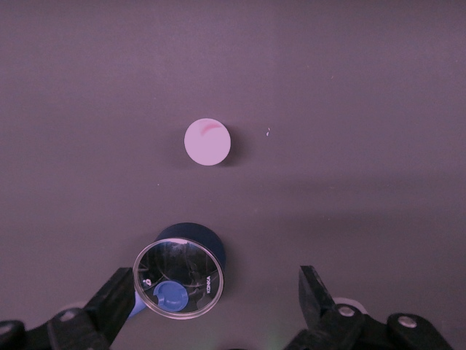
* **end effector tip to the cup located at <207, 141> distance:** 13 in.
